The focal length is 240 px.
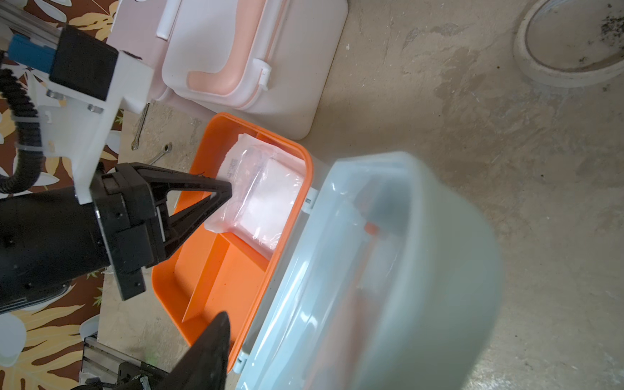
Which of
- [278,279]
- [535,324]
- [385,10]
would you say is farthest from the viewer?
[385,10]

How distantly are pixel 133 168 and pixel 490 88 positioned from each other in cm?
34.6

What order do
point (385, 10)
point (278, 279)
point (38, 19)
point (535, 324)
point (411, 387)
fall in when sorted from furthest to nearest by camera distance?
point (38, 19)
point (385, 10)
point (535, 324)
point (278, 279)
point (411, 387)

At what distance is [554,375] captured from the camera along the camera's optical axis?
219 millimetres

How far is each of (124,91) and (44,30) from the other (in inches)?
31.07

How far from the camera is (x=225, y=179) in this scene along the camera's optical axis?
251mm

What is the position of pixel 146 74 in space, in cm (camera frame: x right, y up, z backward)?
(-10.8, 7.3, -14.8)

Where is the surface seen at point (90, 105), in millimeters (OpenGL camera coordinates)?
(-137, 51, -139)

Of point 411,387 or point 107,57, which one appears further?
point 107,57

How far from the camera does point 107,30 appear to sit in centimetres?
60.8

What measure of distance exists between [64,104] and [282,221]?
171 mm

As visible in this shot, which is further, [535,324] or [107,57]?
[535,324]

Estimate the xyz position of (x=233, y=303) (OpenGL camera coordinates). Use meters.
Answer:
(-0.084, -0.107, -0.254)

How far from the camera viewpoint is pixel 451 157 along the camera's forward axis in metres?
0.273

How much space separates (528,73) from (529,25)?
0.043 metres

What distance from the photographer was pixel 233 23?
23.3cm

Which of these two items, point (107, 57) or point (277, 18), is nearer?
point (107, 57)

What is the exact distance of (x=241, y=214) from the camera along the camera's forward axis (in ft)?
0.822

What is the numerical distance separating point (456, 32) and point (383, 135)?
133mm

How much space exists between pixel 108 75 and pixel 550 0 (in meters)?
0.379

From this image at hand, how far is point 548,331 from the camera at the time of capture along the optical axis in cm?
22.4

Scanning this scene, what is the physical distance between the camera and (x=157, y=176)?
0.170m

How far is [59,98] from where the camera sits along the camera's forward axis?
13.4 cm
